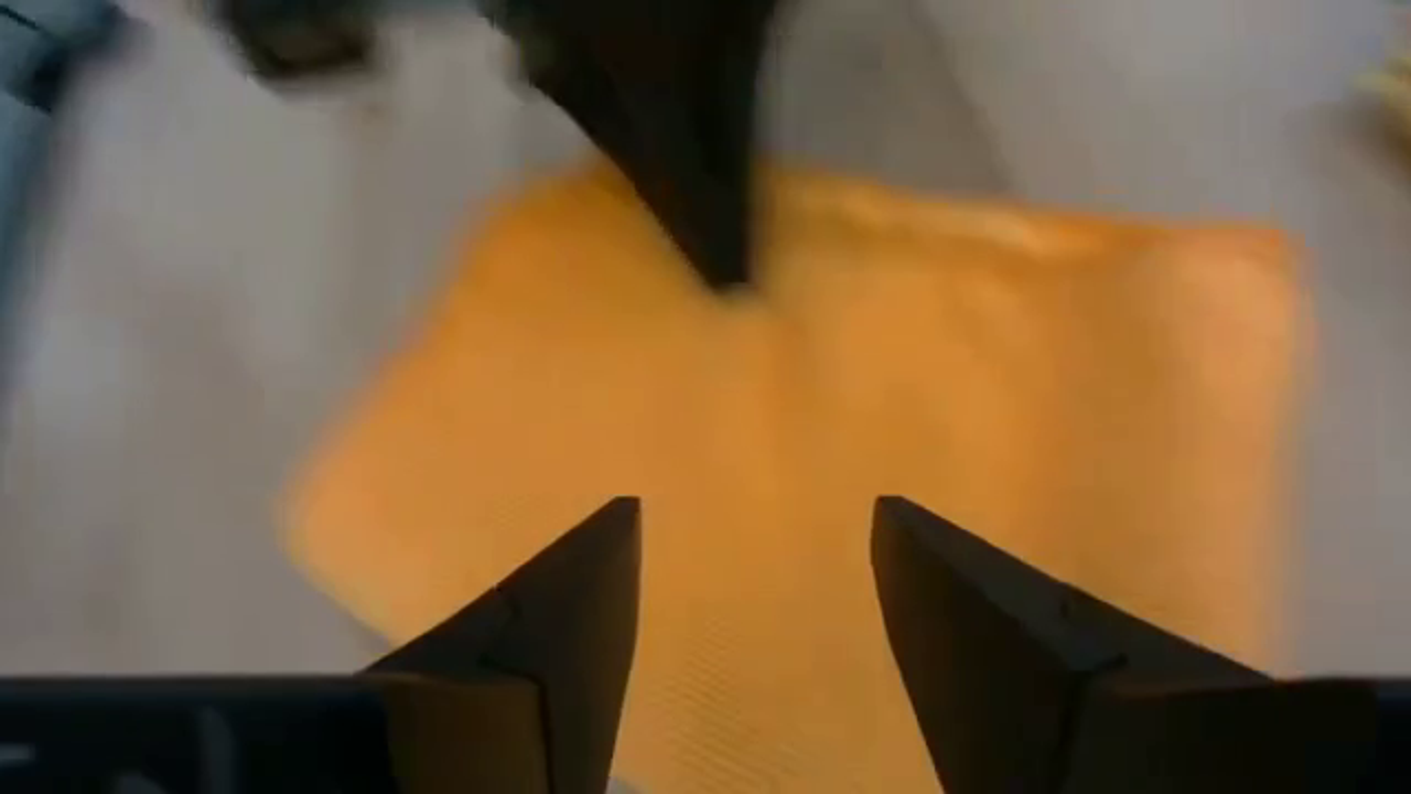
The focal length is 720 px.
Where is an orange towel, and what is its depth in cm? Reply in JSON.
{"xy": [1010, 365], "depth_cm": 16.6}
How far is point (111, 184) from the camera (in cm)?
26.9
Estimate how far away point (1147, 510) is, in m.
0.15
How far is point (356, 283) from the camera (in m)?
0.22
